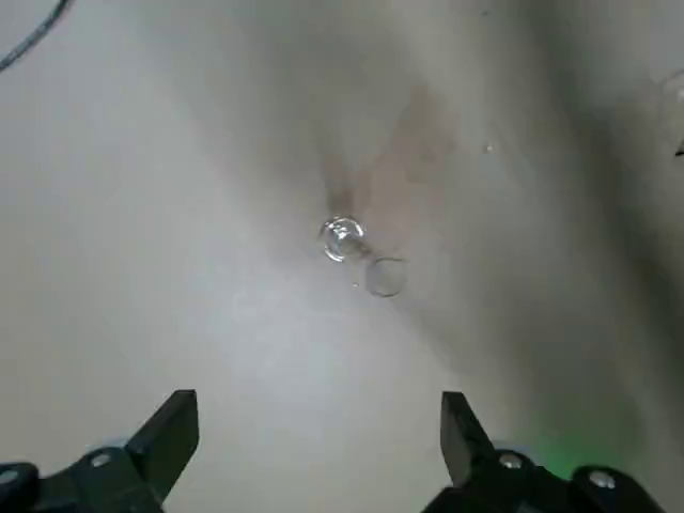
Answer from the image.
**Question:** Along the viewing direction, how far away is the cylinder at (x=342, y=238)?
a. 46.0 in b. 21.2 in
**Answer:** b.

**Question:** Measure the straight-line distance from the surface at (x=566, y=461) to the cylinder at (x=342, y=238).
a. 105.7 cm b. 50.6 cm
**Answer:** b.

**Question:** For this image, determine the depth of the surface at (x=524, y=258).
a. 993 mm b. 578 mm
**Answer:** b.

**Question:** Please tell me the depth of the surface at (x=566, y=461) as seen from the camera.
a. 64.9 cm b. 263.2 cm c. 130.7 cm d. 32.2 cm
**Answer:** a.

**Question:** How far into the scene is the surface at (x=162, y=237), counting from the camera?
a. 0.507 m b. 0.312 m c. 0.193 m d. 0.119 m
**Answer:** a.

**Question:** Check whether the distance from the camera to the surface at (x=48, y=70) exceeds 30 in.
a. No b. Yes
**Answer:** a.

